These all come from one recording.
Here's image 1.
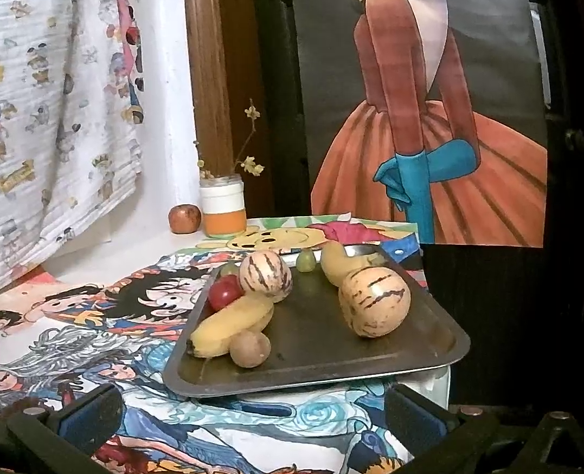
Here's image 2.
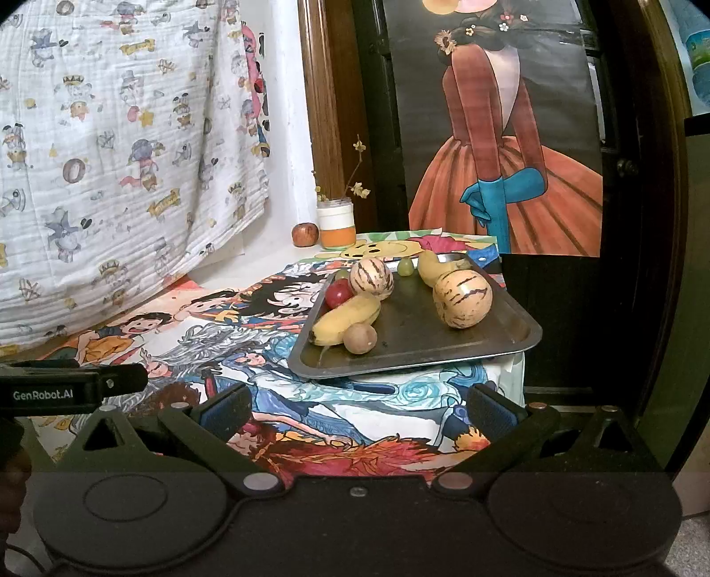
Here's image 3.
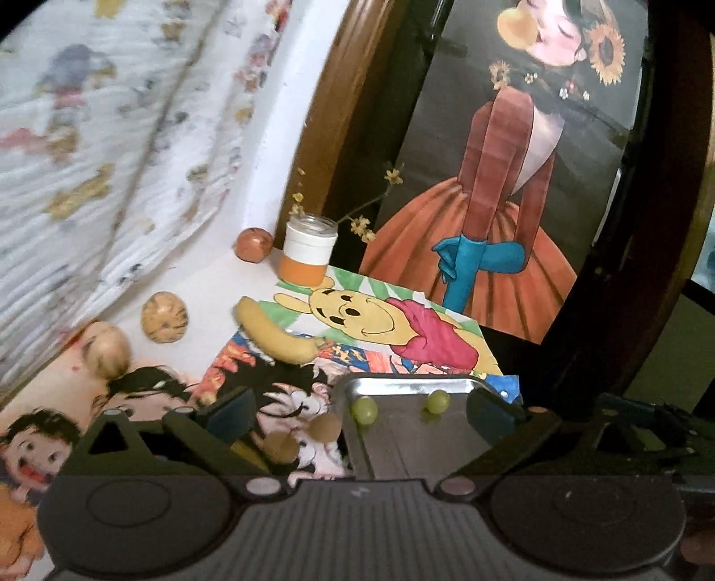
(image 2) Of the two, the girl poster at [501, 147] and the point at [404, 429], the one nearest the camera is the point at [404, 429].
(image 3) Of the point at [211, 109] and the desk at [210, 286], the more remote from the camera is the desk at [210, 286].
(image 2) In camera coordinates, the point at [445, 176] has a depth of 35 inches.
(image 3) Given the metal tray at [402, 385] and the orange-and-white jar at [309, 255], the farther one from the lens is the orange-and-white jar.
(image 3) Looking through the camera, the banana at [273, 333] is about 14 inches away.
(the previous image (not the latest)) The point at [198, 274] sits 22 inches from the camera.
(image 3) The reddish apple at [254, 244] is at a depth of 21 inches.
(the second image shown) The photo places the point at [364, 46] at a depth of 31 inches.
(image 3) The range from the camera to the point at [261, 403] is 11 inches.
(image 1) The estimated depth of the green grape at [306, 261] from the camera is 18 inches.
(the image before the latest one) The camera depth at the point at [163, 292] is 19 inches.
